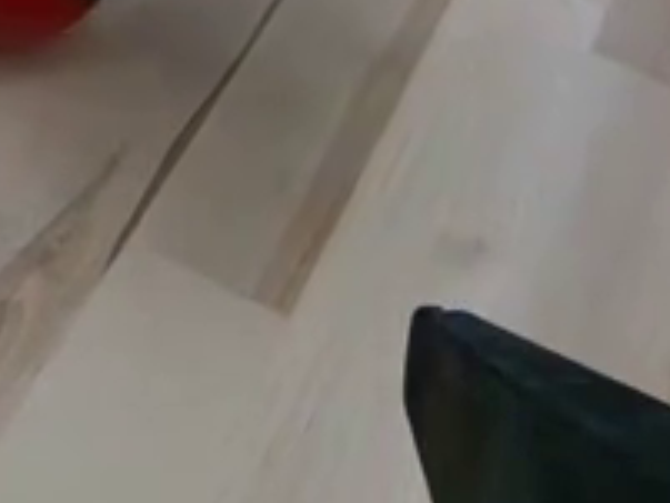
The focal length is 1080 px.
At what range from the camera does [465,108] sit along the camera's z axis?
1.058ft

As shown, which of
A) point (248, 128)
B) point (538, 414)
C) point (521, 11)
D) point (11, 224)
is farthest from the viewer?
point (521, 11)

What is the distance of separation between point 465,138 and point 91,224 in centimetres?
11.0

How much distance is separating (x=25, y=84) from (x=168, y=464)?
0.110 meters

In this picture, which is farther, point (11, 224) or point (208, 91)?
point (208, 91)

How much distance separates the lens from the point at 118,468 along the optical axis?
23.8cm

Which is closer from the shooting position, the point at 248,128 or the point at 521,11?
the point at 248,128

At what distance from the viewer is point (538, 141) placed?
12.74 inches

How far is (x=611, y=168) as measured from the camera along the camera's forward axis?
0.326 meters

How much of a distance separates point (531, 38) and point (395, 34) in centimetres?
4.3

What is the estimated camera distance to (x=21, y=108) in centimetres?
27.7

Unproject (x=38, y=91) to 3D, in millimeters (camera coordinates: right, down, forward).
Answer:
(-79, -43, 281)

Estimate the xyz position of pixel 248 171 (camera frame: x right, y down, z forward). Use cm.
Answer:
(-2.4, -2.1, 28.8)

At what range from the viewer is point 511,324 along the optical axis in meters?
0.289

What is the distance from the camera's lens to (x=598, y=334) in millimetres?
295

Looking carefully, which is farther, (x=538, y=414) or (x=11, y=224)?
(x=11, y=224)

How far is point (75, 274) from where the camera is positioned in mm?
257

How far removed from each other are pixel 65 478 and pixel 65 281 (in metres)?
0.048

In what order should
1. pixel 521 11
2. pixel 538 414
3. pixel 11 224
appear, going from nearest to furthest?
pixel 538 414
pixel 11 224
pixel 521 11

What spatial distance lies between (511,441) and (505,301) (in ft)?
0.660

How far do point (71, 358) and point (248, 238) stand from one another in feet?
0.187

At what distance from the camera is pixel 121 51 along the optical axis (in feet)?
0.971

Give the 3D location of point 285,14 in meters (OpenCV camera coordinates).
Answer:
(-0.015, -0.070, 0.321)
